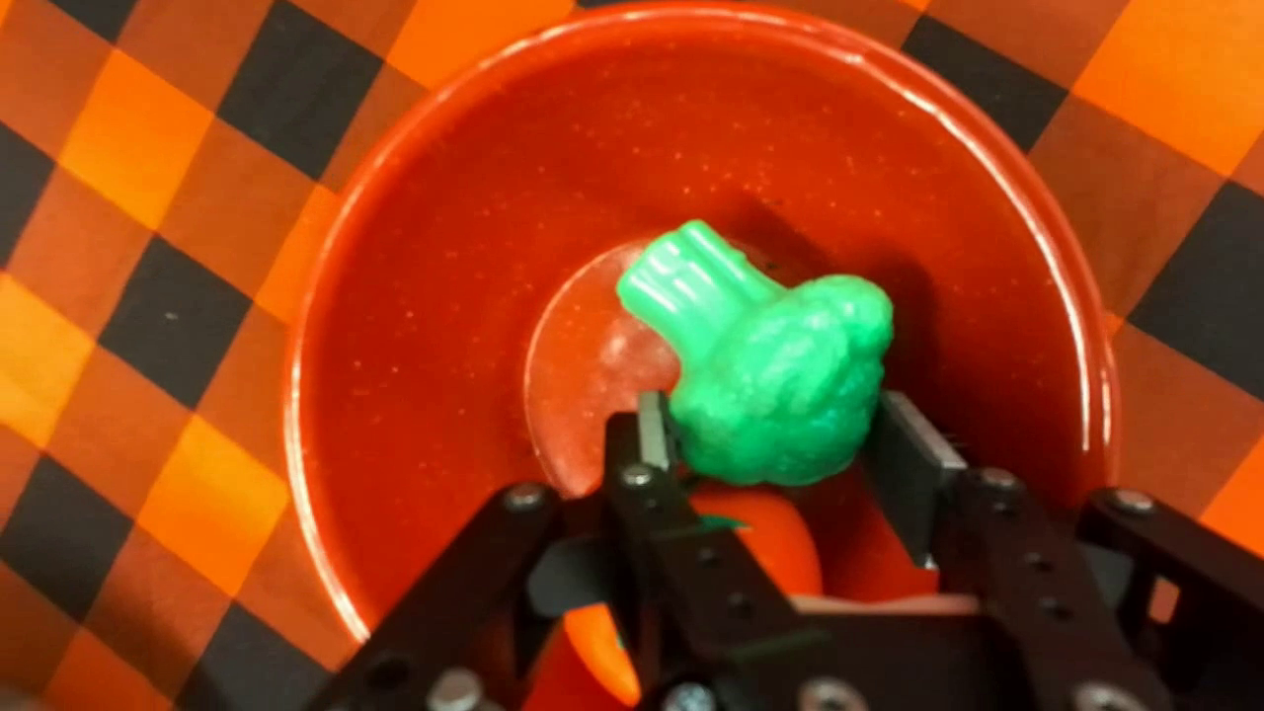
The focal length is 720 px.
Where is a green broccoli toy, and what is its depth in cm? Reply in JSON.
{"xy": [778, 347], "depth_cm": 14.5}
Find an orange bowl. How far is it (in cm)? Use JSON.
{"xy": [665, 115], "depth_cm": 14.8}
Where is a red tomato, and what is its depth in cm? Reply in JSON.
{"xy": [731, 505], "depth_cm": 15.7}
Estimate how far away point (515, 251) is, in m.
0.180
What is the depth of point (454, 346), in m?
0.187
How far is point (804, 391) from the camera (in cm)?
14.5
